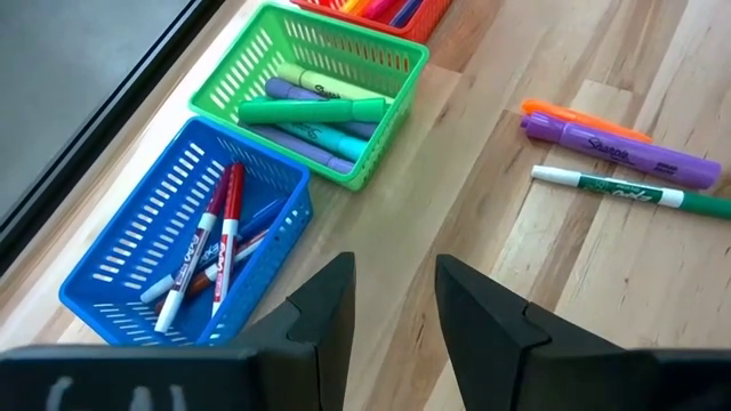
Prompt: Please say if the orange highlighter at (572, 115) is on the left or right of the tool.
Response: Right, no doubt.

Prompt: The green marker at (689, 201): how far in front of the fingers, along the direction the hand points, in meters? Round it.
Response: 0.13 m or so.

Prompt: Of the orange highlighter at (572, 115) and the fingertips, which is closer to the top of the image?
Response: The orange highlighter at (572, 115) is nearer the top of the image than the fingertips.

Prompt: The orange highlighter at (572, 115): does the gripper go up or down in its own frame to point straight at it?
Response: Go up.

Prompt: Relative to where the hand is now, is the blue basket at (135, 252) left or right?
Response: My answer: left.

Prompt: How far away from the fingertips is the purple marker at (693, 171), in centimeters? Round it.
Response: Roughly 24 cm.

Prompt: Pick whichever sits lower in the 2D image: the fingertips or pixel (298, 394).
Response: Pixel (298, 394) is lower in the 2D image.

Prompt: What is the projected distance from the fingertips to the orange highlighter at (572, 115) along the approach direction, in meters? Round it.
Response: The orange highlighter at (572, 115): 0.18 m.

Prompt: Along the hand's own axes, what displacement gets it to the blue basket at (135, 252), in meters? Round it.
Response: You'd move 0.18 m to the left, 0.07 m down and 0.14 m forward.

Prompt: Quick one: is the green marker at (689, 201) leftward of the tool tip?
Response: Nope

